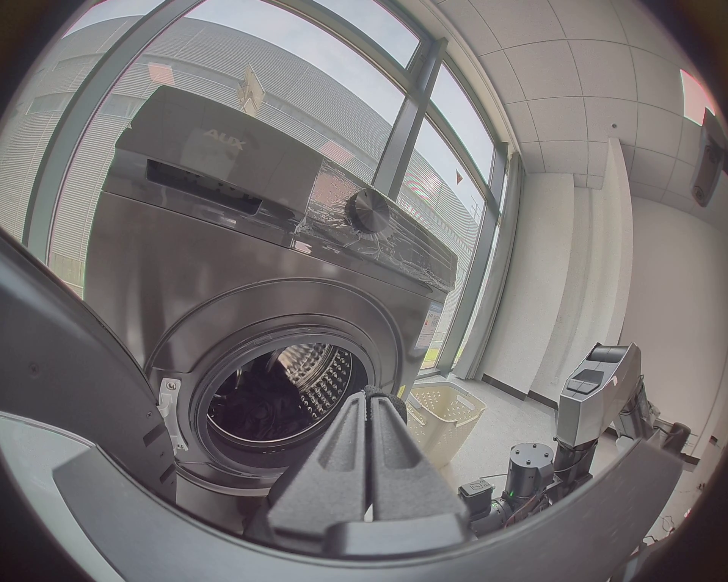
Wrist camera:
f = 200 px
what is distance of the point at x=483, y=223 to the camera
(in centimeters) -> ~185.9 cm
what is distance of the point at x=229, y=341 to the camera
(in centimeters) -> ~19.4 cm
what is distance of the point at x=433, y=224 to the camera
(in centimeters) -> ~136.9 cm
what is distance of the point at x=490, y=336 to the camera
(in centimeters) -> ~200.3 cm
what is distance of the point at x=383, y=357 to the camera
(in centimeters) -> ~36.4 cm
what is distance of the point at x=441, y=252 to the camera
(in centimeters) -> ~38.8 cm
